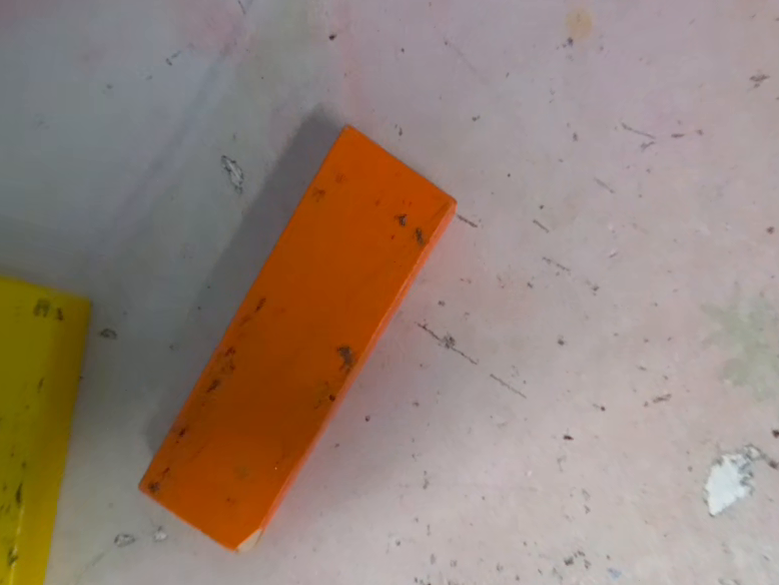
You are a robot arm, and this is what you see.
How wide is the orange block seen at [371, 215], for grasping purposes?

About 28 mm, judging by the image.

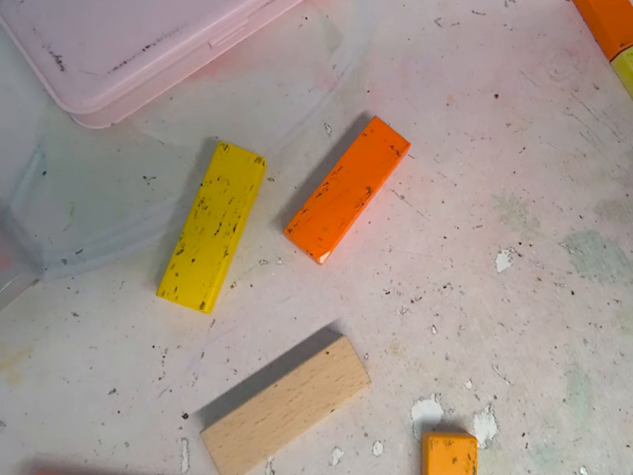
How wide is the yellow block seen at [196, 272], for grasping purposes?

About 31 mm, judging by the image.

